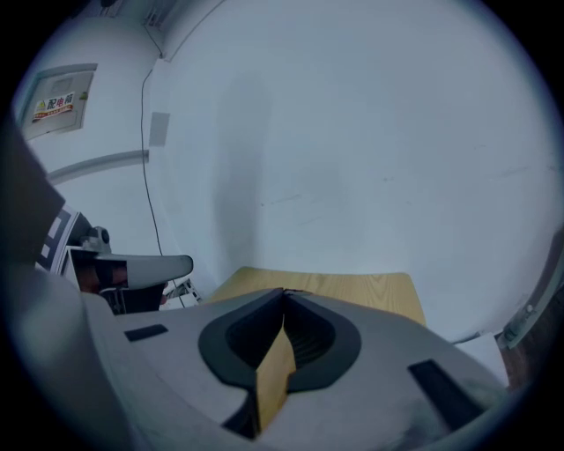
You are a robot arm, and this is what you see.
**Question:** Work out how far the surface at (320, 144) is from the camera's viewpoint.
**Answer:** 265 millimetres

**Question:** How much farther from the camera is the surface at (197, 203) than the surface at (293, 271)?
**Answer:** 134 millimetres

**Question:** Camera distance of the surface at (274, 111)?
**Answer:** 276 millimetres

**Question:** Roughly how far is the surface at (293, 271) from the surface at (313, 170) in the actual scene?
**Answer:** 317 millimetres

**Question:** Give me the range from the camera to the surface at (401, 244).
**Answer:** 251 millimetres

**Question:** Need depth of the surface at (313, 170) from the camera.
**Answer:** 295 millimetres

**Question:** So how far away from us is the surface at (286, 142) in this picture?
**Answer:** 296 millimetres

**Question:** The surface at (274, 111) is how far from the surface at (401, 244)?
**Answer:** 449 millimetres

